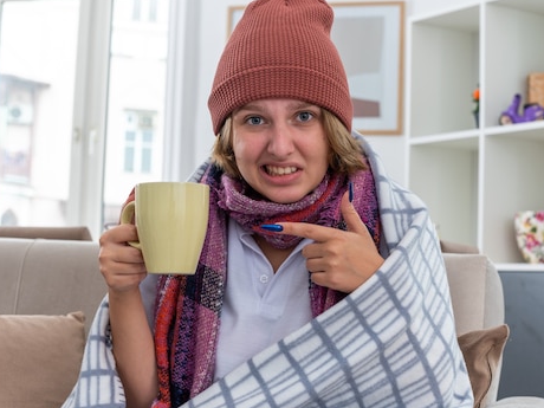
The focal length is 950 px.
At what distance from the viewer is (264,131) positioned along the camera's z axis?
1.44 metres

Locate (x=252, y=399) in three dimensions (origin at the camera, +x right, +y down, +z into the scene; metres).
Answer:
(-0.03, 0.27, 1.33)

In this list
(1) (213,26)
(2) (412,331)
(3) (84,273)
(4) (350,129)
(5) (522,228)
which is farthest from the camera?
(1) (213,26)

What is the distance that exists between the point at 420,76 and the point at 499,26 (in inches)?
15.6

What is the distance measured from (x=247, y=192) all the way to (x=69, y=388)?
53 cm

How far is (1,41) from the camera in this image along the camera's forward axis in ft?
16.1

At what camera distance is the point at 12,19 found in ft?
16.1

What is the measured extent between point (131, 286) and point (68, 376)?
50 centimetres

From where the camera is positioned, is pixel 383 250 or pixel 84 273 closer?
pixel 383 250

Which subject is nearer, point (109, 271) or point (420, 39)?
point (109, 271)

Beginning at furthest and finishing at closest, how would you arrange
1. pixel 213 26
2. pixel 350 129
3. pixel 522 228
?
pixel 213 26 → pixel 522 228 → pixel 350 129

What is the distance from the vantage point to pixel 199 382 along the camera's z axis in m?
1.39

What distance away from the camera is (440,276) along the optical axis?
1431 millimetres

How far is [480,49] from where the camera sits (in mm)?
3266

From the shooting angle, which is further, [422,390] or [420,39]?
[420,39]

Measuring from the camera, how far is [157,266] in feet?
3.83

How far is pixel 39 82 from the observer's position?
4.79 m

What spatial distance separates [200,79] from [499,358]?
294 centimetres

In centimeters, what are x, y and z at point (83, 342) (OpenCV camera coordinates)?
(-36, 26, 183)

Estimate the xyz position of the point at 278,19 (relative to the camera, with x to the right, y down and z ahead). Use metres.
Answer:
(0.01, -0.29, 1.49)

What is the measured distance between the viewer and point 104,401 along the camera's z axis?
1396mm

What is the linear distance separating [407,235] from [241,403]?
1.09 ft

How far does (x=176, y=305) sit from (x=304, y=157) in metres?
0.30
